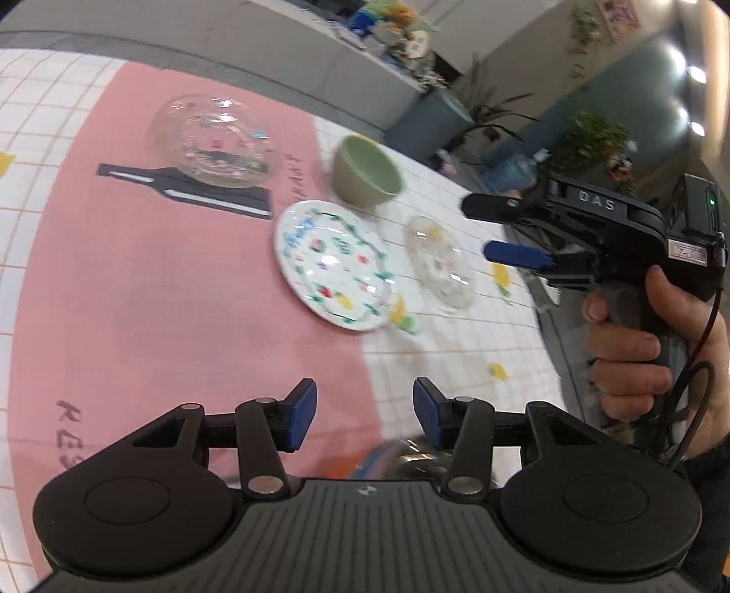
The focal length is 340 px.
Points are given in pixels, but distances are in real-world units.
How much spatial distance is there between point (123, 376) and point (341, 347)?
0.177 m

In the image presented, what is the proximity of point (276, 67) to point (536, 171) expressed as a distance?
6.822ft

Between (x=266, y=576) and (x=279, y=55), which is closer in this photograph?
(x=266, y=576)

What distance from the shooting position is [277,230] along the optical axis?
0.932ft

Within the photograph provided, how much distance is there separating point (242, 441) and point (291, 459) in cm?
15.9

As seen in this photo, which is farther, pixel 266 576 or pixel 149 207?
pixel 149 207

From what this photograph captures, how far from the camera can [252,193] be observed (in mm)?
297

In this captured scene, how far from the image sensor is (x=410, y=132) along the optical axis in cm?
144.5

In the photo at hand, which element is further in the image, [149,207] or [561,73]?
[561,73]

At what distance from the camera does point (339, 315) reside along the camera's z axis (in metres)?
0.296

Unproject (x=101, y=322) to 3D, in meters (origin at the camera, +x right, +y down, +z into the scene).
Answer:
(-0.167, 0.011, 0.167)

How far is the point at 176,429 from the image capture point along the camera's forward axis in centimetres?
8.1

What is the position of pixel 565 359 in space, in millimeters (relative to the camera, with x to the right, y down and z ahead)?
(1352, 373, 2015)

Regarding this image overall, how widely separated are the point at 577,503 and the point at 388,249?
1.212 ft

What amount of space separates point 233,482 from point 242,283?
147 mm

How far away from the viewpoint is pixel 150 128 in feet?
0.804

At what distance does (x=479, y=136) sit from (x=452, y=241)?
2.008 m

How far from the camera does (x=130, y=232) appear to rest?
0.202 m

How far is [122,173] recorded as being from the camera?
211 mm

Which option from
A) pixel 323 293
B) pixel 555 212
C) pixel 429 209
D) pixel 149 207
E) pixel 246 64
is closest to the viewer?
pixel 555 212

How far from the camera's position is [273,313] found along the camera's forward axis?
26.0 centimetres

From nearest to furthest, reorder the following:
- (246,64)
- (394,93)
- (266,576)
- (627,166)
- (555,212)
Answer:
(266,576), (555,212), (246,64), (394,93), (627,166)

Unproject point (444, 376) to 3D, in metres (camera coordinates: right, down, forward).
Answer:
(0.087, 0.080, 0.366)
